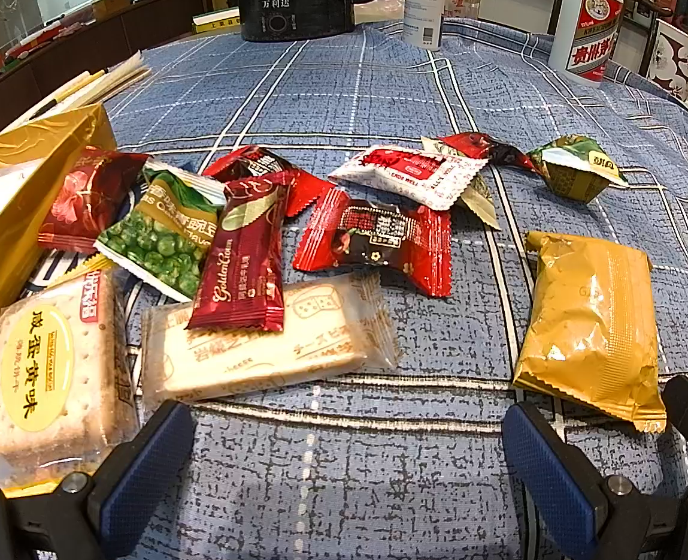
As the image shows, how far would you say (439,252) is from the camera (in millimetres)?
140

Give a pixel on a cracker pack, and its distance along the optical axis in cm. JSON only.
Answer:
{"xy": [51, 381], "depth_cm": 9.7}

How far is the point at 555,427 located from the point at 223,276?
13.0cm

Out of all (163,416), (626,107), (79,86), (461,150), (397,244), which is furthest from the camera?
(79,86)

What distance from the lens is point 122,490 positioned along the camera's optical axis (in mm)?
60

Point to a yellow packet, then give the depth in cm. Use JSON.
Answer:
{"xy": [590, 321], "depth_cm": 10.6}

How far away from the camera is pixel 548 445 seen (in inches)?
3.05

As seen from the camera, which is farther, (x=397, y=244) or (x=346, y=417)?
(x=397, y=244)

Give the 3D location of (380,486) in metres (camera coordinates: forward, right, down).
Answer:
(0.097, 0.011, 0.061)

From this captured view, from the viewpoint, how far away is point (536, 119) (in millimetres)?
241

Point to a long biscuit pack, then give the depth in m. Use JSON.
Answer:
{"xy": [267, 345], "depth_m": 0.116}

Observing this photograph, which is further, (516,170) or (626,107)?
(626,107)

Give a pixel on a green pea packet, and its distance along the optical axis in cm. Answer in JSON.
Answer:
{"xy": [159, 237], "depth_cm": 13.0}

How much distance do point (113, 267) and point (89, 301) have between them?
0.096 feet

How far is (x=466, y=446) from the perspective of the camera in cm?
10.4

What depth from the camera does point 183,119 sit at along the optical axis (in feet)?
0.82

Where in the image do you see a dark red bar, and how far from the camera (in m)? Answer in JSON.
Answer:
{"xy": [243, 261], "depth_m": 0.131}

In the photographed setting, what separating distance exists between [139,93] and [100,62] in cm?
116.9

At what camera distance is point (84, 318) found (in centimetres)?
11.2

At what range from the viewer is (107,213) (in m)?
0.16

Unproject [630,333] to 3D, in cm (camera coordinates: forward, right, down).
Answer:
(10.0, 10.0, 1.7)

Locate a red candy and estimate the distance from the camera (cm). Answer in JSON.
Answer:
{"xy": [381, 243], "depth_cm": 13.6}

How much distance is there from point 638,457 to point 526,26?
1.48m
